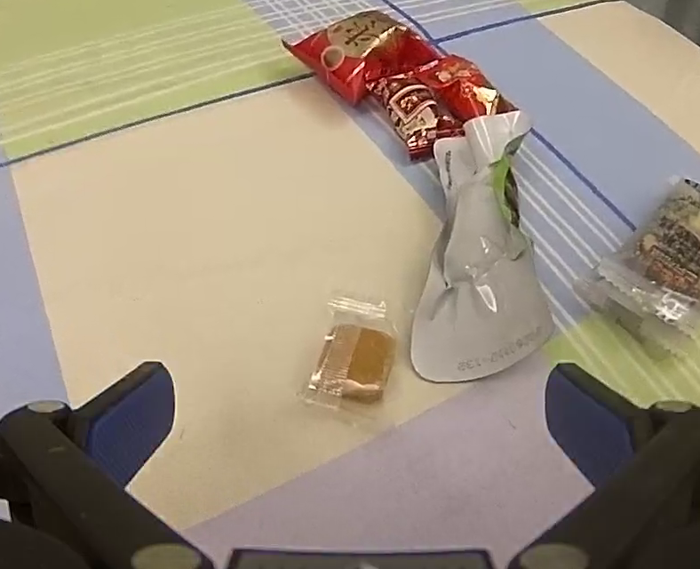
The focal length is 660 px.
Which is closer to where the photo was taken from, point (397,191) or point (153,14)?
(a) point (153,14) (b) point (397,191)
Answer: b
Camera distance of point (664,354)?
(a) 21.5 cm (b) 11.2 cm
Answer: a
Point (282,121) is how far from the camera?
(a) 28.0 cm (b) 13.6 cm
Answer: a
